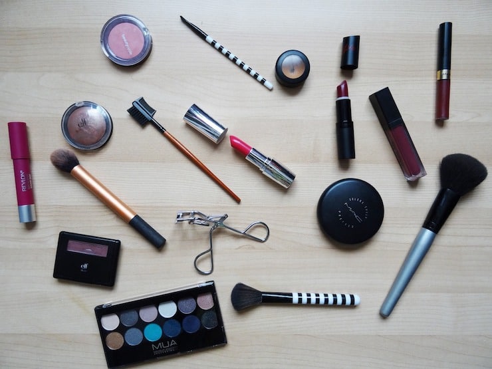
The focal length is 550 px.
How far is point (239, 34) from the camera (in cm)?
63.4
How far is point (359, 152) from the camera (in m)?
0.64
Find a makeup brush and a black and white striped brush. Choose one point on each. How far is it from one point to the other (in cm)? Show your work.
Makeup brush: at (437, 216), depth ≈ 62.2 cm
Black and white striped brush: at (258, 298), depth ≈ 61.9 cm
Offset across the image ≈ 22.1 cm
Depth offset = 62.2 − 61.9 = 0.3 cm
Straight-line distance = √(offset across the image² + depth offset²) = √(22.1² + 0.3²) = 22.1 cm
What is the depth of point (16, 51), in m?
0.63
